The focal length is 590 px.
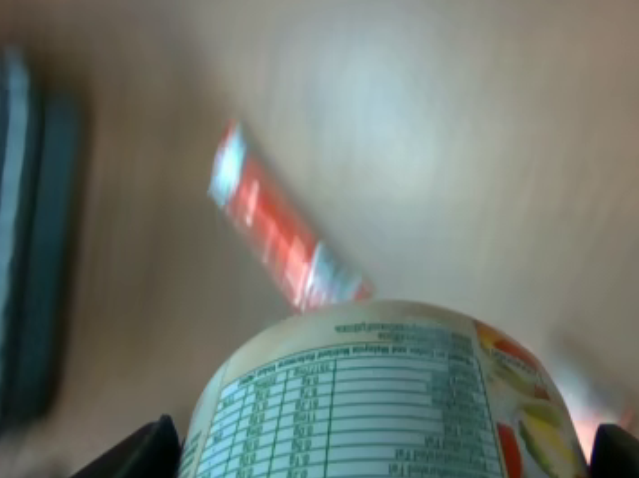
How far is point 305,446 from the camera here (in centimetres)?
6.9

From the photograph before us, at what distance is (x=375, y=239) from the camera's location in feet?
1.06

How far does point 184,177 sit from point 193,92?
60 mm

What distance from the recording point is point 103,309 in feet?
1.64

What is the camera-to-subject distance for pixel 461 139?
0.946 feet

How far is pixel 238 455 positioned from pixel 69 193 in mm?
495

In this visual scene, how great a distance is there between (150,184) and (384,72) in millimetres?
219

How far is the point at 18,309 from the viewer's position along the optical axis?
0.51 meters

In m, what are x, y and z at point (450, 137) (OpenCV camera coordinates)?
(0.068, -0.052, 0.292)

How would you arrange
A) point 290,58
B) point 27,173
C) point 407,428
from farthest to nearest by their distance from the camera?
point 27,173
point 290,58
point 407,428

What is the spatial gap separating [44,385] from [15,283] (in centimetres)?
10.1

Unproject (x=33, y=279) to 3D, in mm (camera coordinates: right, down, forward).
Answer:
(-236, 34, 515)

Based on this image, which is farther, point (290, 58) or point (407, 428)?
point (290, 58)

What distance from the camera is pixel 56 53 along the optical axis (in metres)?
0.55

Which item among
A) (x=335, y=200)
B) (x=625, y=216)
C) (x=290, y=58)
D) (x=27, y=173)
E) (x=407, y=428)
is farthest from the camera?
(x=27, y=173)

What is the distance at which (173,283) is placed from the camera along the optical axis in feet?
1.44

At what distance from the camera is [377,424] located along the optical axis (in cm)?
6.9

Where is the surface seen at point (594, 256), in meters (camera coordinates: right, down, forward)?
(0.122, 0.008, 0.245)

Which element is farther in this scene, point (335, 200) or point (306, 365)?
point (335, 200)

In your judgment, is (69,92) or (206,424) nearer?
(206,424)

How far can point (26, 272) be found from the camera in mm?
510

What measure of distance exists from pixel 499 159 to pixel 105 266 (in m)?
0.35
